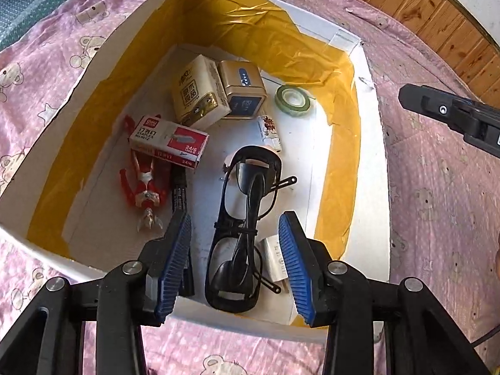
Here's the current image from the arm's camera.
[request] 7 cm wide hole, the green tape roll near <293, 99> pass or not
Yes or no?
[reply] Yes
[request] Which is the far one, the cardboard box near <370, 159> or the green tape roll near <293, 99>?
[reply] The green tape roll
